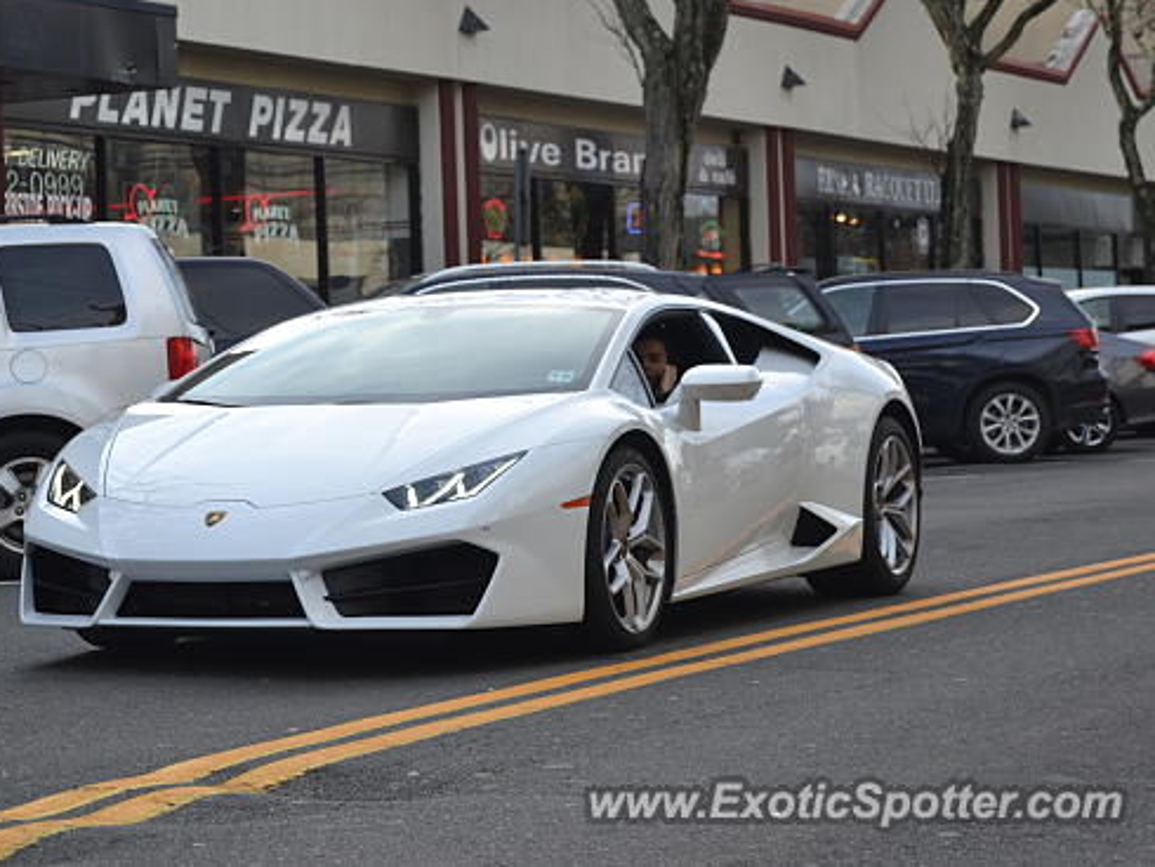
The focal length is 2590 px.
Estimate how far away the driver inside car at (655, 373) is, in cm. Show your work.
Endpoints: (644, 337), (667, 399)
True size ≈ 25.1 cm
Size in pixels = √((667 - 644)² + (399 - 337)²) = 66 px
Distance from the camera = focal length × true size / size in pixels = 2590 × 25.1 / 66 = 985.0 cm
